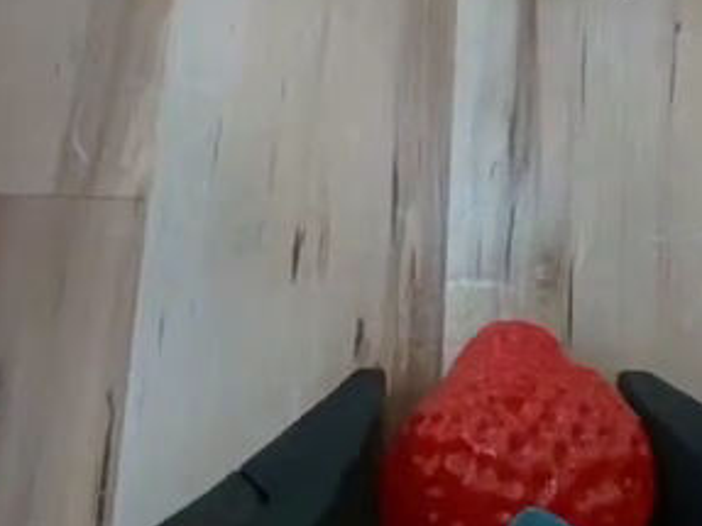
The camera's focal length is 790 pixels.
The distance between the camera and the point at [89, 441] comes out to 11 centimetres.
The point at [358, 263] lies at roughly 12 centimetres from the camera.
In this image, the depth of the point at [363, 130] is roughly 12 centimetres.
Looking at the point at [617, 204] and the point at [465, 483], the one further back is the point at [617, 204].
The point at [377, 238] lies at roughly 12 centimetres from the camera.
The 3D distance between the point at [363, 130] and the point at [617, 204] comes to 4 centimetres.
